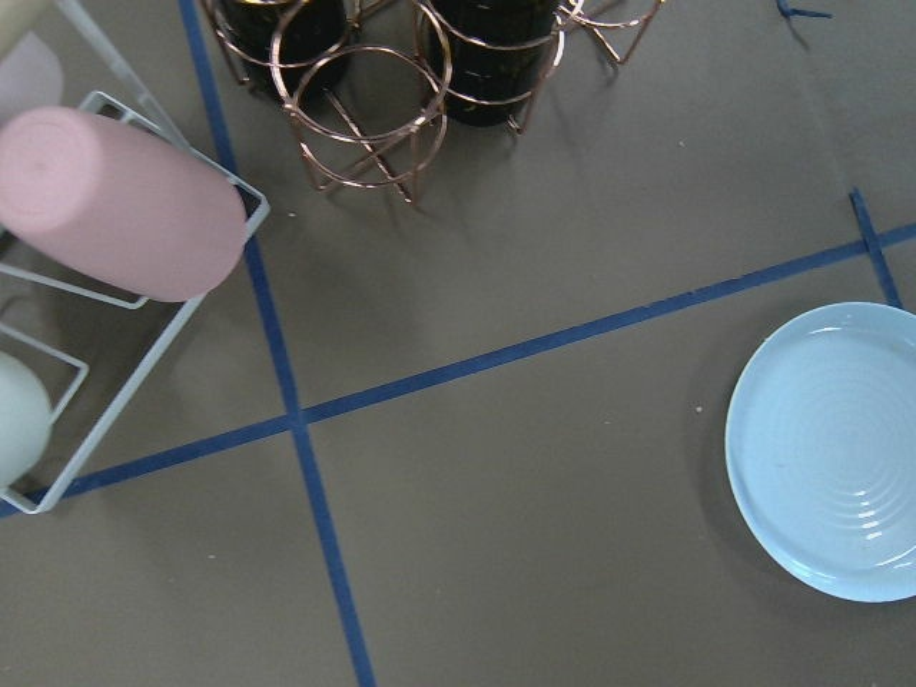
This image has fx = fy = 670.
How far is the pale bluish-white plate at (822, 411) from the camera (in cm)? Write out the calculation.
Actual size ~ 17.8 cm
Opposite edges: (820, 308), (820, 590)
Size in pixels = 590 - 308 = 282 px
Distance from the camera = focal length * actual size / size in pixels = 670 * 17.8 / 282 = 42.3 cm
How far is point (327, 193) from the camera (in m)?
0.428
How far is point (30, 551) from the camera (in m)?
0.386
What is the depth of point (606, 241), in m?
0.438
